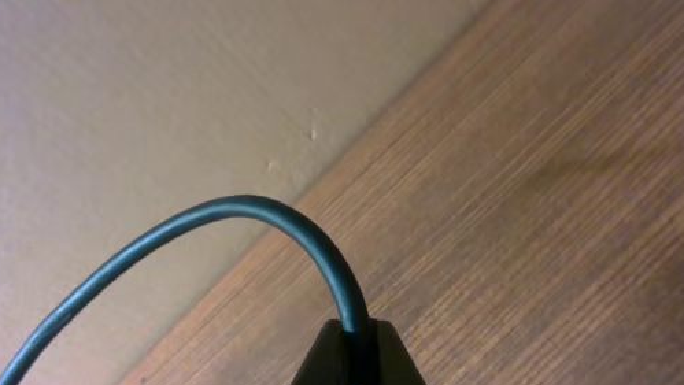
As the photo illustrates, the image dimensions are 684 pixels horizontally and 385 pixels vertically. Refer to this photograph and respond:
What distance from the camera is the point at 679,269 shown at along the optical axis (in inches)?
5.76

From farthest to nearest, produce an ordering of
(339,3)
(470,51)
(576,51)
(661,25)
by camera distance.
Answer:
(470,51) > (339,3) > (576,51) > (661,25)

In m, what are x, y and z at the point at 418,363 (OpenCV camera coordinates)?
(0.032, 0.072, 0.187)

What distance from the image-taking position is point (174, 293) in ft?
1.016

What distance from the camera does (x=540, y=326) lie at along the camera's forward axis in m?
0.164

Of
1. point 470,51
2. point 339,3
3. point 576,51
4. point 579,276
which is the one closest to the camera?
point 579,276

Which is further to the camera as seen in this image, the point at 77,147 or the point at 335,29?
the point at 335,29

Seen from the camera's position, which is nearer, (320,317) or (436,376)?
(436,376)

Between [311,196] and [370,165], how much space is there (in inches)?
1.88

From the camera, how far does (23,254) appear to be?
0.258 metres

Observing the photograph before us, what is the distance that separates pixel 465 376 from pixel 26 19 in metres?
0.251

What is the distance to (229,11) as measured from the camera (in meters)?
0.242

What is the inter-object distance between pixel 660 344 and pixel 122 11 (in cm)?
26.8

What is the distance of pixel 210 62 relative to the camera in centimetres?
25.0

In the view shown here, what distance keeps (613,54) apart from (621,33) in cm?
1.5

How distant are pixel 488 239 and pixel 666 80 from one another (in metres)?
0.106

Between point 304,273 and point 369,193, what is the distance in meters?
0.060

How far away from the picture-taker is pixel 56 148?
24.0 cm

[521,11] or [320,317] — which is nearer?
[320,317]

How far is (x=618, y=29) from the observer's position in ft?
0.721

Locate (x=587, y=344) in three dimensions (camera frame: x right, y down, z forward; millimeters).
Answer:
(85, 53, 151)

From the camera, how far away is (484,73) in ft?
0.870

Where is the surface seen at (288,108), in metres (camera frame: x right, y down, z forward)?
(-0.033, -0.053, 0.281)
